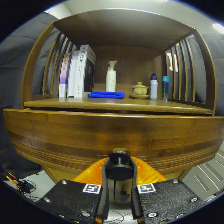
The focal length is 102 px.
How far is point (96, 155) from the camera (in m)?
0.156
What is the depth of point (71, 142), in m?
0.151
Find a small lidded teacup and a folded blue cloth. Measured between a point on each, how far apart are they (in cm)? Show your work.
Small lidded teacup: pixel (139, 90), depth ≈ 41.5 cm
Folded blue cloth: pixel (106, 94), depth ≈ 38.8 cm
Gap in the image plane ≈ 13.9 cm
Depth gap = 41.5 − 38.8 = 2.7 cm
Distance = √(gap in the image plane² + depth gap²) = √(13.9² + 2.7²) = 14.2 cm
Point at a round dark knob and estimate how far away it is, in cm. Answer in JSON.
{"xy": [119, 167], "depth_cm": 11.1}
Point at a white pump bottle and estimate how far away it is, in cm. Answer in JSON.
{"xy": [110, 78], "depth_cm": 41.2}
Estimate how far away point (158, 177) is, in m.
0.082
